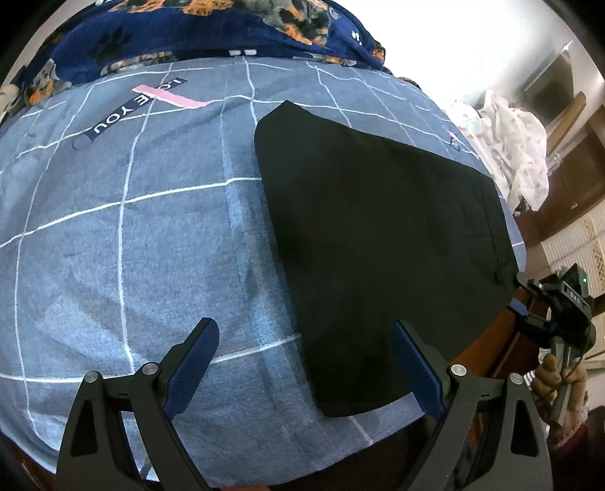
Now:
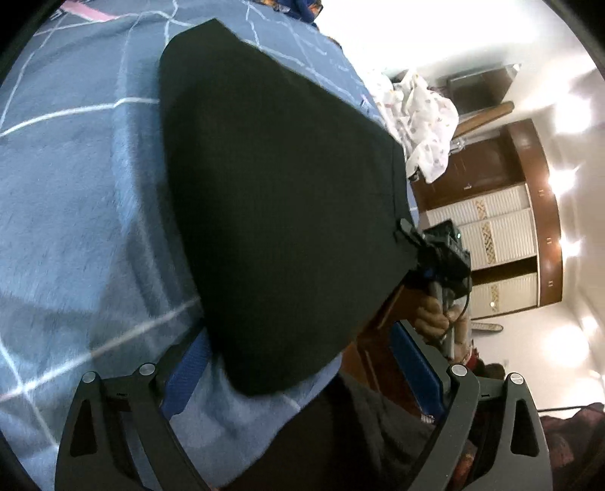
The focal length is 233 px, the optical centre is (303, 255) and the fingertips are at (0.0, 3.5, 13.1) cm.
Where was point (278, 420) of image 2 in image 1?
[348, 445]
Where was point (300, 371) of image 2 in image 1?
[371, 401]
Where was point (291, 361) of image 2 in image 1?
[363, 391]
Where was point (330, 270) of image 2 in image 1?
[420, 314]
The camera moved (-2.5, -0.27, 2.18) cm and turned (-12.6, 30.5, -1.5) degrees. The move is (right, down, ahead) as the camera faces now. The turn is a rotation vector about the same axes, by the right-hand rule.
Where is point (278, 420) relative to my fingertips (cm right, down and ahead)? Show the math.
Match in image 1: (348, 445)
Lens distortion: too large to triangulate
Depth: about 11.4 cm
Right of the camera: about -1.5 cm
Down from the camera: about 9.9 cm
Offset = (right, down, depth) - fingertips = (-1.5, 9.9, 11.4) - (0.0, 3.5, 13.1) = (-1.5, 6.4, -1.7) cm
Between the fingers? no
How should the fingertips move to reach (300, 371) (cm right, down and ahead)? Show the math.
Match in image 1: (371, 401)
Lens distortion: too large to triangulate
Depth: about 12.0 cm
Right of the camera: about -0.2 cm
Down from the camera: about 6.5 cm
Offset = (right, down, depth) - fingertips = (-0.2, 6.5, 12.0) - (0.0, 3.5, 13.1) = (-0.2, 3.0, -1.1) cm
Between the fingers? no
